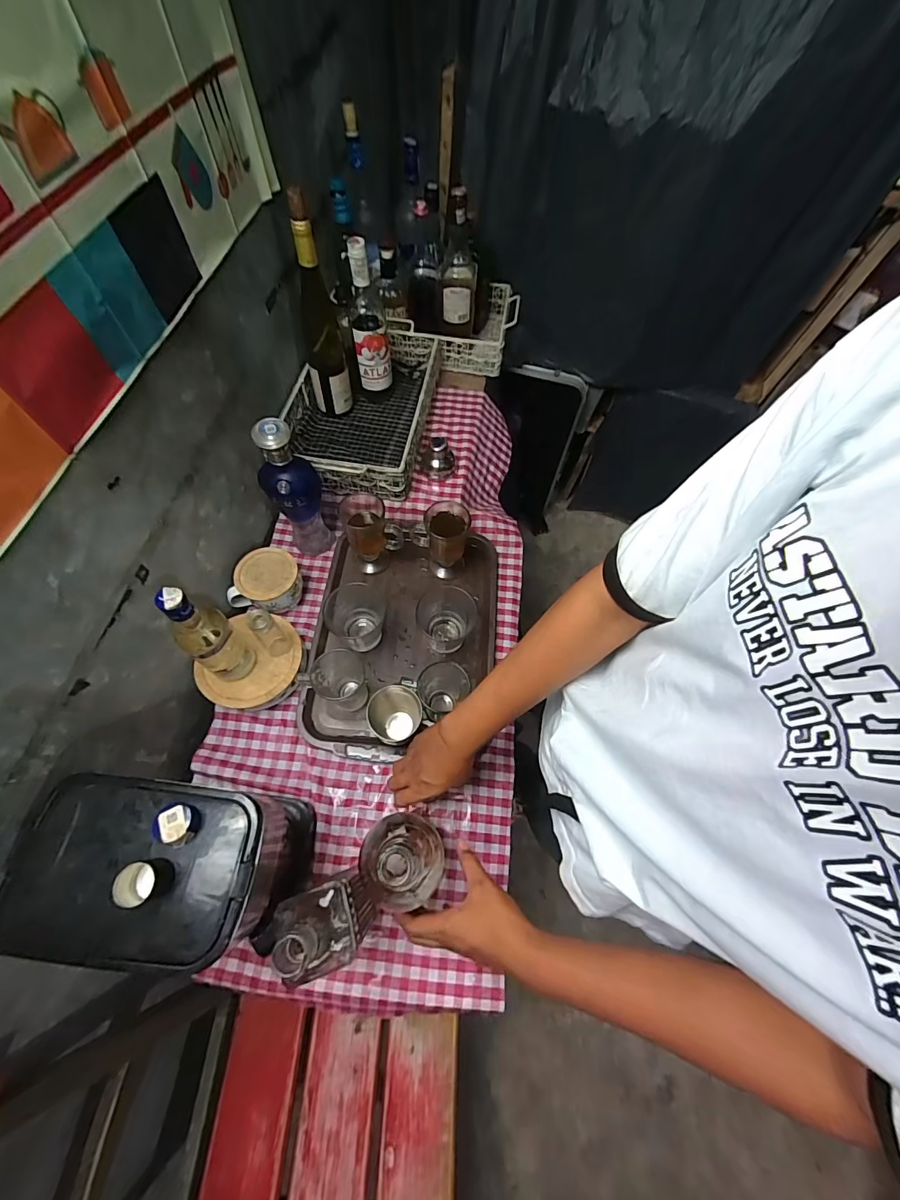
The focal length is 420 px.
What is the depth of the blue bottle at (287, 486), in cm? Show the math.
Endpoints: (254, 423), (330, 547)
Real size: about 23.6 cm
Size in the image = sqrt((330 - 254)^2 + (547 - 423)^2) = 145 px
Depth = focal length * real size / size in the image = 420 * 23.6 / 145 = 68.4 cm
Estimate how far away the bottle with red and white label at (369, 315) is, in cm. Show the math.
Endpoints: (351, 236), (380, 394)
Real size: about 30.8 cm
Size in the image = sqrt((380 - 351)^2 + (394 - 236)^2) = 161 px
Depth = focal length * real size / size in the image = 420 * 30.8 / 161 = 80.3 cm
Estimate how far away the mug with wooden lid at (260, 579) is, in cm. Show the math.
Endpoints: (227, 589), (302, 589)
Real size: about 12.7 cm
Size in the image = 302 - 227 = 75 px
Depth = focal length * real size / size in the image = 420 * 12.7 / 75 = 71.1 cm
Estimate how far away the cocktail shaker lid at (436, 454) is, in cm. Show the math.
Endpoints: (438, 435), (438, 478)
Real size: about 8.2 cm
Size in the image = 478 - 435 = 43 px
Depth = focal length * real size / size in the image = 420 * 8.2 / 43 = 80.1 cm
